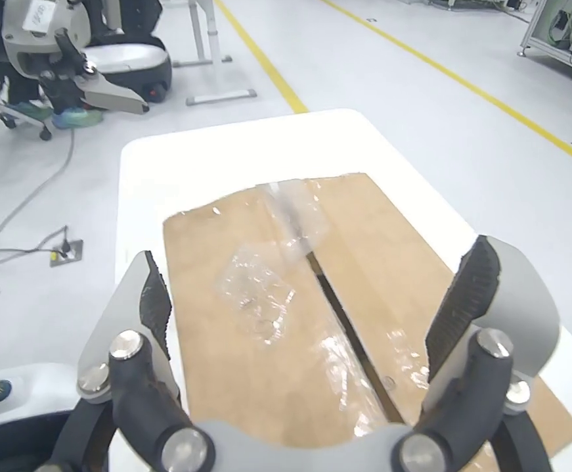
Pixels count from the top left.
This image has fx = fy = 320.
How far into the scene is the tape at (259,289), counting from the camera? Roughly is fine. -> around 11 inches
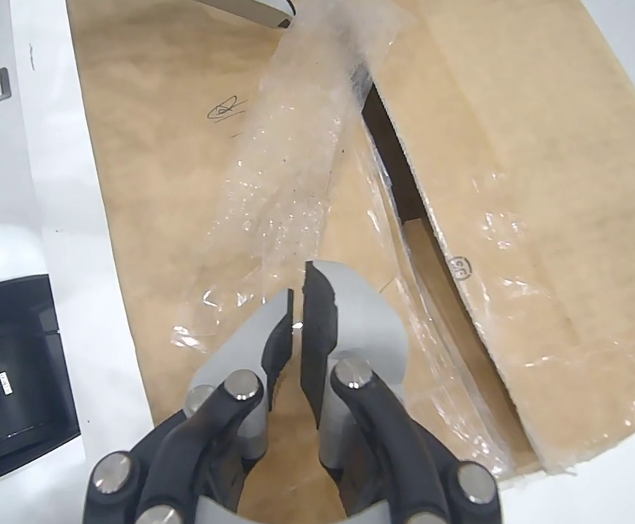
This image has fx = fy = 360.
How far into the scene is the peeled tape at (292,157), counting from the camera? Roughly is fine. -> around 6 inches
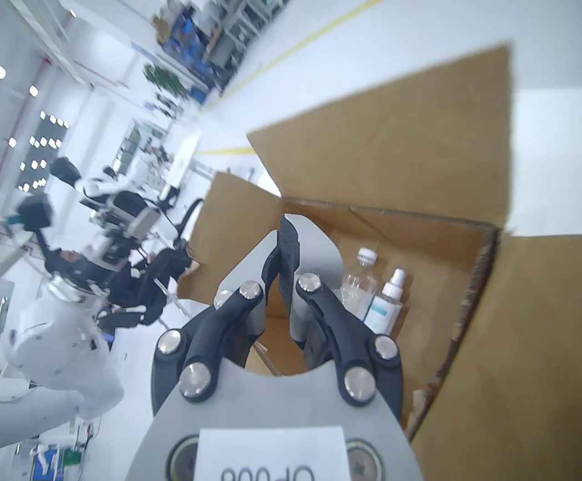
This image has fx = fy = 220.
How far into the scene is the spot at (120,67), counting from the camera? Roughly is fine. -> around 225 inches
